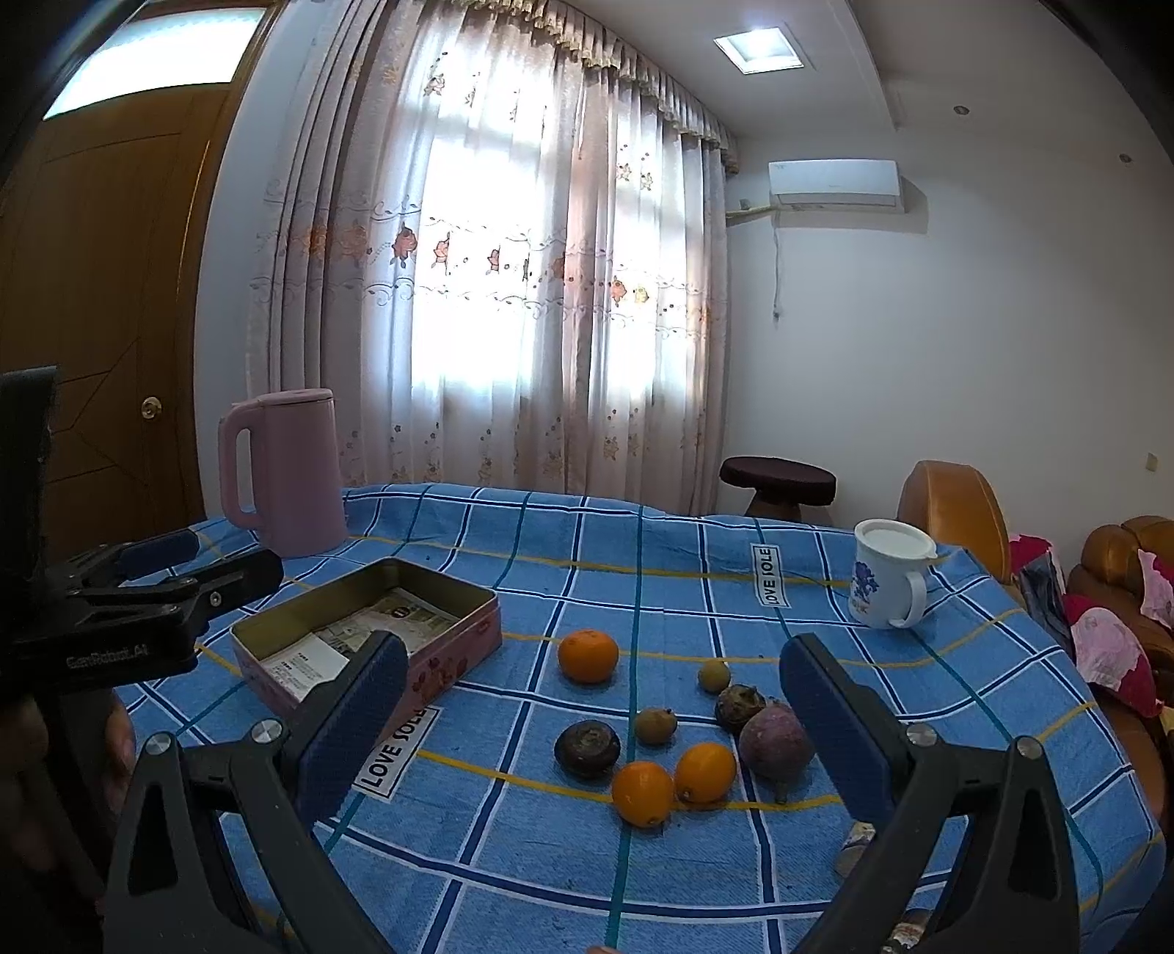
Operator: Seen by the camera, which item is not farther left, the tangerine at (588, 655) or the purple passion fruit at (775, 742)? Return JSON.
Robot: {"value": "the purple passion fruit"}
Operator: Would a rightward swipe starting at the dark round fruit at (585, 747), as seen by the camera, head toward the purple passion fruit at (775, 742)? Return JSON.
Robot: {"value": "yes"}
